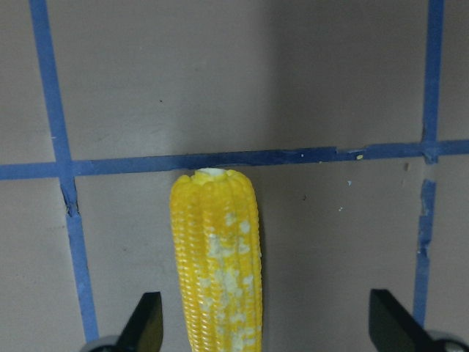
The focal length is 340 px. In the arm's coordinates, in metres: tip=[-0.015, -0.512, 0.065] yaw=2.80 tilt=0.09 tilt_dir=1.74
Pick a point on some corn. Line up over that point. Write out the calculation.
Corn: at (212, 202)
Where the gripper would land: (256, 267)
Gap right in the picture ≈ -0.023 m
Gap up in the picture ≈ 0.041 m
Picture right, in the arm's axes = (cos(yaw), sin(yaw)) = (cos(2.80), sin(2.80)) = (-0.942, 0.335)
Picture up, in the arm's axes = (-sin(yaw), cos(yaw)) = (-0.335, -0.942)
Move = gap right × picture right + gap up × picture up = -0.023 × (-0.942, 0.335) + 0.041 × (-0.335, -0.942) = (0.008, -0.046) m
New position = tip + move = (-0.015, -0.512) + (0.008, -0.046) = (-0.007, -0.558) m
Distance to move = √(0.008² + (-0.046)²) = 0.047 m
Lined up to begin with (within 0.02 m)? 0.047 ≥ 0.02, so no
